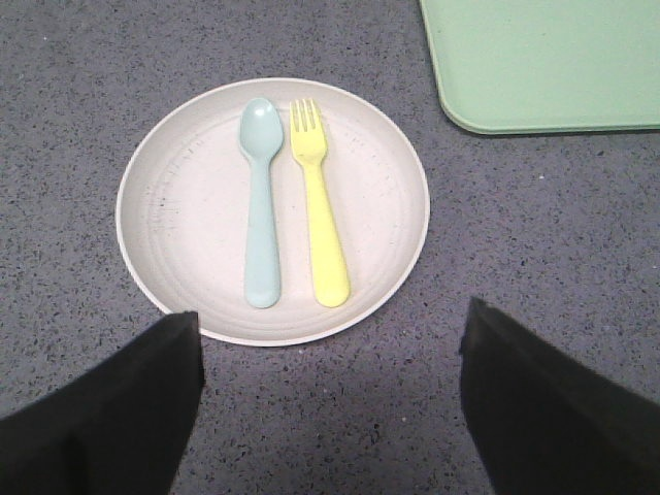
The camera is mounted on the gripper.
> i need the depth for the spot at x=604, y=353
In millimeters, please. A rough figure will do. Reply in plain English.
Judging by eye, the spot at x=604, y=353 is 308 mm from the camera.
> i need the depth for the spot at x=37, y=164
In millimeters, please. A rough figure will do. Reply in plain English.
Judging by eye, the spot at x=37, y=164 is 361 mm from the camera.
> i need the depth for the spot at x=130, y=119
In millimeters, please. A rough figure will do. Reply in plain English.
Judging by eye, the spot at x=130, y=119 is 384 mm from the camera.
> i need the depth for the spot at x=553, y=293
In millimeters, please. A rough figure will do. Reply in plain English.
Judging by eye, the spot at x=553, y=293 is 325 mm from the camera.
> i need the depth for the spot at x=298, y=289
In millimeters, please. A rough figure will do. Reply in plain English.
Judging by eye, the spot at x=298, y=289 is 324 mm from the camera.
> i need the depth for the spot at x=634, y=281
In millimeters, please. A rough figure will do. Reply in plain English.
Judging by eye, the spot at x=634, y=281 is 331 mm from the camera.
> Need depth of the spot at x=281, y=317 from the camera. In millimeters, please. A rough figure will do. Reply in plain English.
The spot at x=281, y=317 appears at a camera distance of 311 mm.
> Roughly how far is the spot at x=298, y=289 from the spot at x=281, y=317 in the actual scene? In millimeters, please. A rough figure will do. Reply in plain English.
The 3D distance between the spot at x=298, y=289 and the spot at x=281, y=317 comes to 22 mm.
